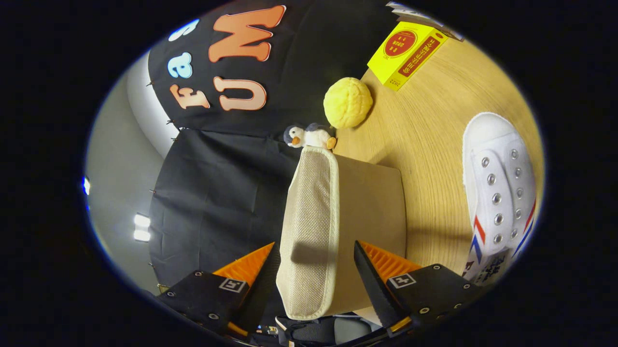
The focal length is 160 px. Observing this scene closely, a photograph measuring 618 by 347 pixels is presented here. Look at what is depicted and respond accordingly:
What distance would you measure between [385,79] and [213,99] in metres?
0.992

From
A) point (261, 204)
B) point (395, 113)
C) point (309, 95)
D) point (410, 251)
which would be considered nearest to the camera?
point (410, 251)

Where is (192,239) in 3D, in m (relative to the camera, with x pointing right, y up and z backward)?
(-0.966, -0.547, -0.904)

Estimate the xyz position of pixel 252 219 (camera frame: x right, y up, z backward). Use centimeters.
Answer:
(-43.5, -32.6, -104.2)

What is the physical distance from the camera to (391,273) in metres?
0.079

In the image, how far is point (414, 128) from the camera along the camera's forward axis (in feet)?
0.763

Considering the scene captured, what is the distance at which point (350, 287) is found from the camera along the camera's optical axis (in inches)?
5.61

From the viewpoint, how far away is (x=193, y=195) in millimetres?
1008

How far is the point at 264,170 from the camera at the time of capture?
3.787 ft

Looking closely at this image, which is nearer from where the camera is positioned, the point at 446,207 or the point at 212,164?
the point at 446,207

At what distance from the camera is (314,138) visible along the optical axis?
2.021ft

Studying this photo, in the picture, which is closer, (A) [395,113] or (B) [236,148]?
(A) [395,113]

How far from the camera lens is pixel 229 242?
96.5 centimetres

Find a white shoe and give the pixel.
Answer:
[499,193]

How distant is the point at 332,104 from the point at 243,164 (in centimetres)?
96.9

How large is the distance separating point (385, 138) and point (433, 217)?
0.226 m

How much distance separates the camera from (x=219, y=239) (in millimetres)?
957

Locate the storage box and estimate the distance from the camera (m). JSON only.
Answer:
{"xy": [367, 217], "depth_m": 0.191}

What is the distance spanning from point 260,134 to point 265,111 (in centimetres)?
30.4

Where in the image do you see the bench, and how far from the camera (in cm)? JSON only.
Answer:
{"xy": [429, 120], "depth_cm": 19.2}
